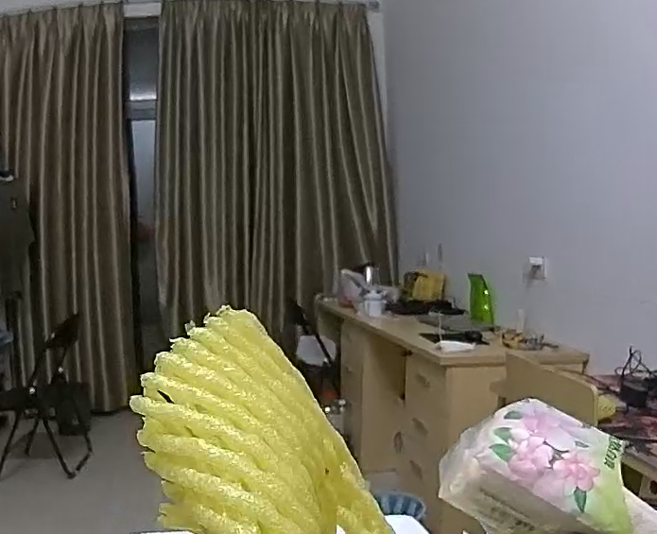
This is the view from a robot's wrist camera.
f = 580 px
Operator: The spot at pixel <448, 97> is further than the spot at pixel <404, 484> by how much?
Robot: 88 cm
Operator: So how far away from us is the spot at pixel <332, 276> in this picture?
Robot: 367 cm
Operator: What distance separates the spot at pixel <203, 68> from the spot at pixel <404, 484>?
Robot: 272 cm
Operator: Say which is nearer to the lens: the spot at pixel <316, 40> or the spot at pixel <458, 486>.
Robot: The spot at pixel <458, 486>
